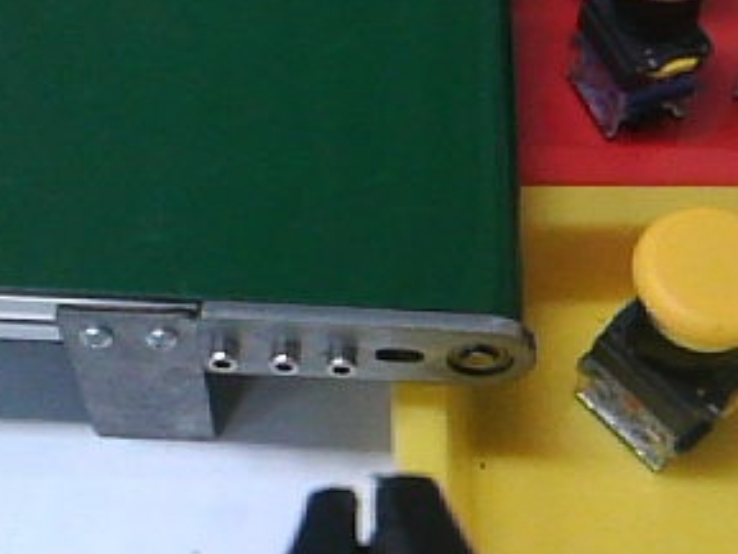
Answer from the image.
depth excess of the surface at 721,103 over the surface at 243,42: 0.084 m
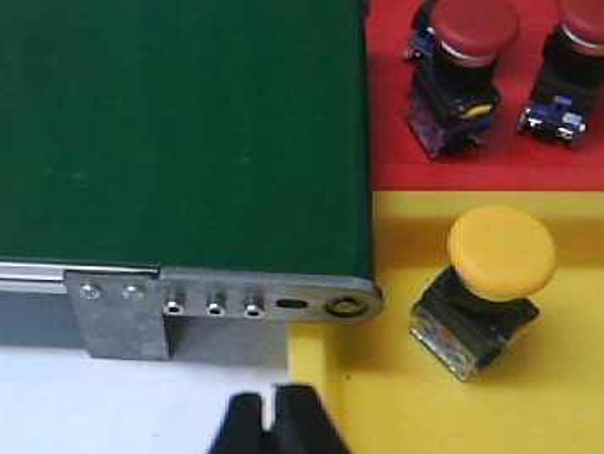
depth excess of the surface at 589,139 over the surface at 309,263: 0.131 m
